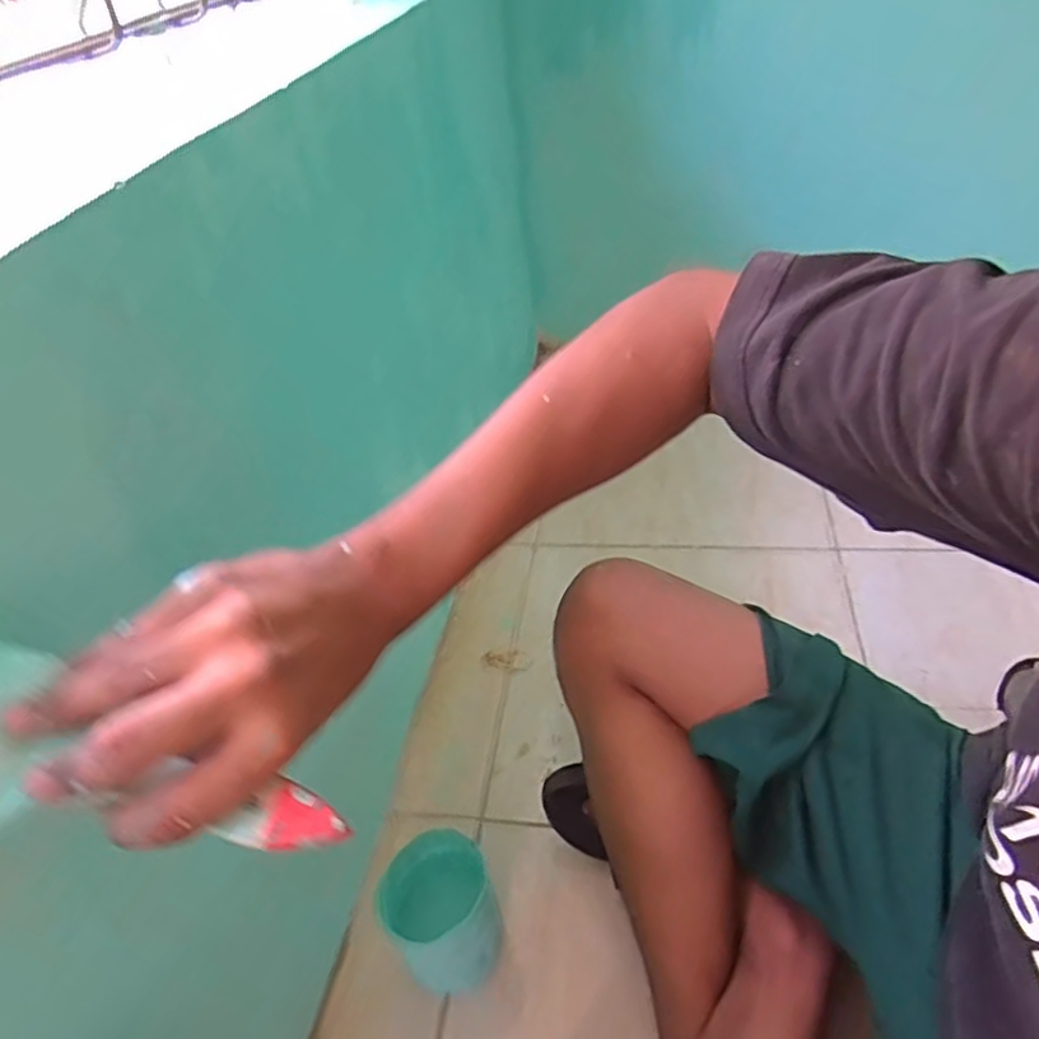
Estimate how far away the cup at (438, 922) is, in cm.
60.8
